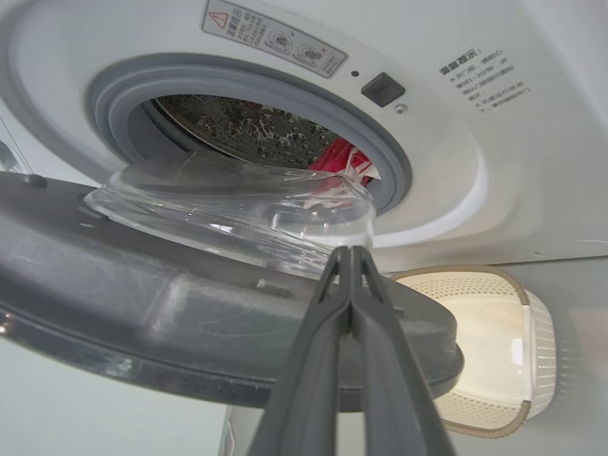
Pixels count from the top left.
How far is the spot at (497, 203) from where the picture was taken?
around 28.7 cm
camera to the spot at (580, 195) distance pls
around 23.4 cm
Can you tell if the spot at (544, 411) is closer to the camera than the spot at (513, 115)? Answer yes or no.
no
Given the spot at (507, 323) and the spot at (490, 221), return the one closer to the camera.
the spot at (490, 221)
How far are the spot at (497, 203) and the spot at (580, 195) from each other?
around 6.7 cm
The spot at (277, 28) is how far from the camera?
around 19.6 cm
